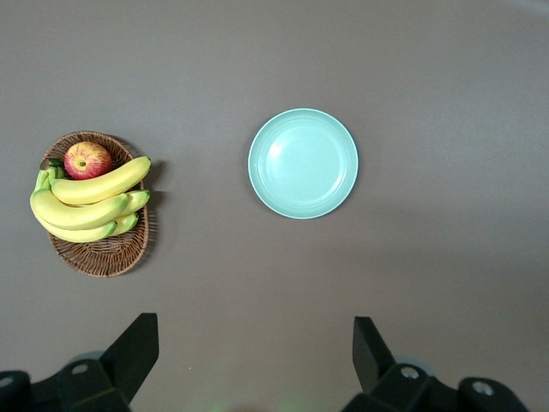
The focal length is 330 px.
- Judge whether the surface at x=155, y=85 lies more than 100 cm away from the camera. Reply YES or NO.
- NO.
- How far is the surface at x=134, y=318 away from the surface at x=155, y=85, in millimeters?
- 472 mm.
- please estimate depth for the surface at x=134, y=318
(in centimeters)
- 69.1 cm.
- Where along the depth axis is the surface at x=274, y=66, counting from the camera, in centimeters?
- 60.4 cm.
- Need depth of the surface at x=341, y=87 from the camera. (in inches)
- 23.8 in.
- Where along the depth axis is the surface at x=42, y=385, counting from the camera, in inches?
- 4.1 in.
